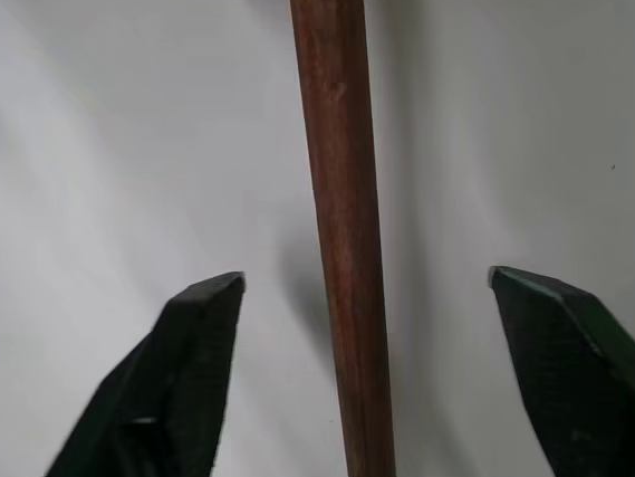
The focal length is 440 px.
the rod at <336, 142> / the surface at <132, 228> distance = 8.6cm
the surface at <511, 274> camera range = 9.5cm
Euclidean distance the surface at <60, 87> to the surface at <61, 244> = 5.0cm
